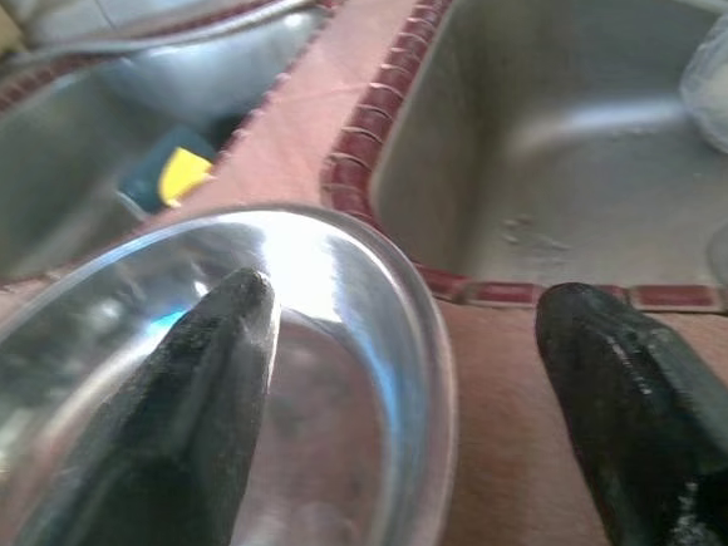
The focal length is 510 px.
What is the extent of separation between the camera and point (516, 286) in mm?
139

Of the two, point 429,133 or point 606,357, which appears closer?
point 606,357

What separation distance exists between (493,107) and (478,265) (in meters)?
0.13

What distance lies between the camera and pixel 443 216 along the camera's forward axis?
0.973 ft

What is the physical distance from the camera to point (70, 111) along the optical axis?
21.80 inches

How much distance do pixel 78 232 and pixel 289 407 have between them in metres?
0.54

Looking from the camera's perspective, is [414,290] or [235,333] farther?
[414,290]

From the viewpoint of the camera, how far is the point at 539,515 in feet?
0.30

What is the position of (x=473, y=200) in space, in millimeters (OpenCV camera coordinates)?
(78, -52, 356)

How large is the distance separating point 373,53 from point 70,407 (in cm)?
22.4

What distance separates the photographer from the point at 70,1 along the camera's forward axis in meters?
0.59

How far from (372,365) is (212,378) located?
5.5cm

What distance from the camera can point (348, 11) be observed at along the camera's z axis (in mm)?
340

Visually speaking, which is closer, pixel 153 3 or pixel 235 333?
pixel 235 333

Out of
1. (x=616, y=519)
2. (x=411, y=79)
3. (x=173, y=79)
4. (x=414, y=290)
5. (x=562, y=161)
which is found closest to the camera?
(x=616, y=519)

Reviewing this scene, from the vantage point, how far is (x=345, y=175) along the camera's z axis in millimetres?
200

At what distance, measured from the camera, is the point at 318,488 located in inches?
4.49

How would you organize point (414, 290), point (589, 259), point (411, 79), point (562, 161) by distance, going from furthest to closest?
1. point (562, 161)
2. point (589, 259)
3. point (411, 79)
4. point (414, 290)

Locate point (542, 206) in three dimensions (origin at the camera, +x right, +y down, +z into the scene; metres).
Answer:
(0.136, -0.051, 0.383)

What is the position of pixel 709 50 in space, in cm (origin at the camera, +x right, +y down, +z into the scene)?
(19.9, -12.8, 28.5)

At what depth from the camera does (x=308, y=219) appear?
0.430 ft

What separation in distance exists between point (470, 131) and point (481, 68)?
4.9 centimetres

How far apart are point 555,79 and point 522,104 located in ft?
0.10
